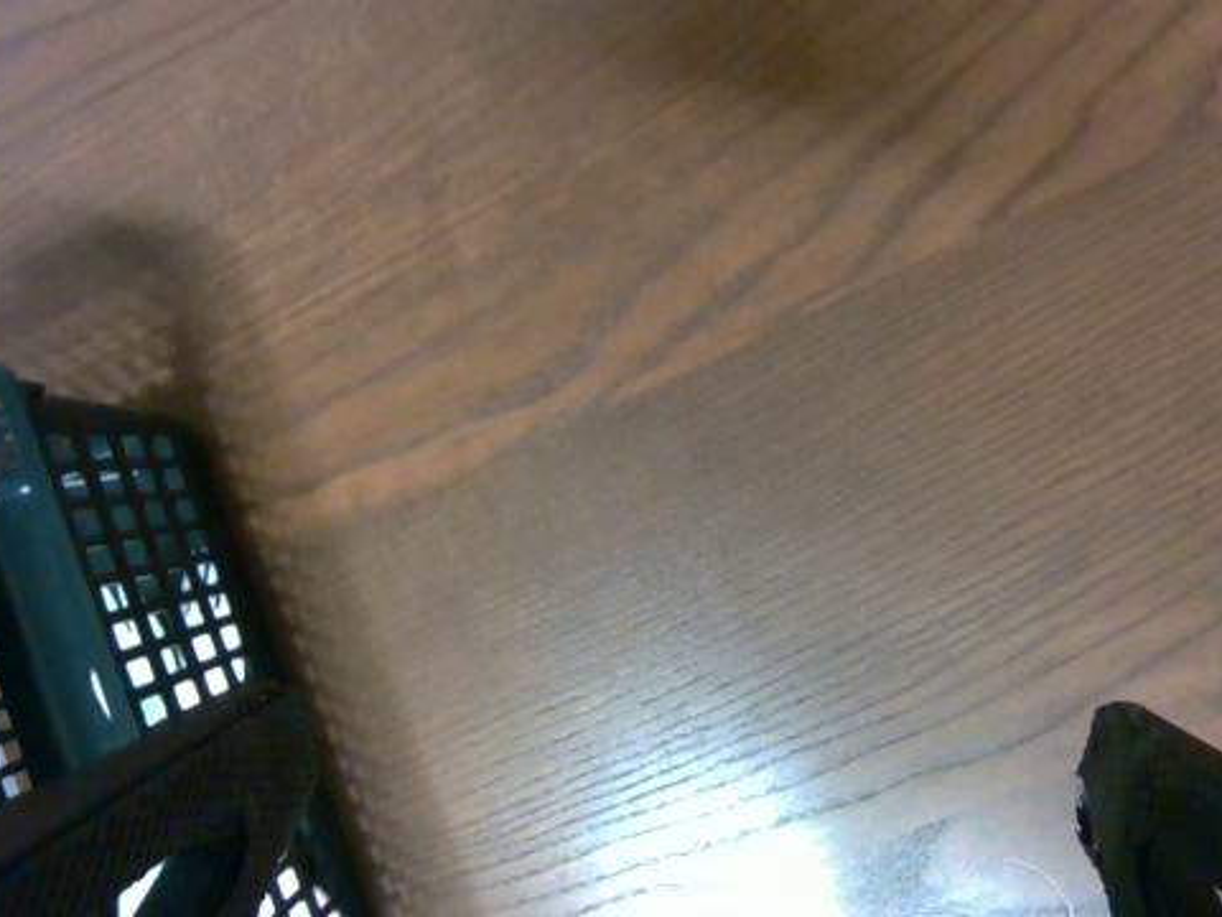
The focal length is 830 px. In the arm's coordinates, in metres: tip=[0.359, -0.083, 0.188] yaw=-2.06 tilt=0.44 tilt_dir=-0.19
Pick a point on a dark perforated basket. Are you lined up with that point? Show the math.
Dark perforated basket: pixel (3, 518)
Spot straight below the gripper: (767, 549)
Error right in the image ≈ -0.301 m
Error up in the image ≈ 0.005 m
Image right, in the arm's axes = (cos(yaw), sin(yaw)) = (cos(-2.06), sin(-2.06)) = (-0.470, -0.883)
Image up, in the arm's axes = (-sin(yaw), cos(yaw)) = (0.883, -0.470)
Move = error right × image right + error up × image up = -0.301 × (-0.470, -0.883) + 0.005 × (0.883, -0.470) = (0.146, 0.263) m
Target = tip + move = (0.359, -0.083) + (0.146, 0.263) = (0.505, 0.180) m
Length of the move = √(0.146² + 0.263²) = 0.301 m
Lined up (within 0.02 m)? 0.301 ≥ 0.02, so no
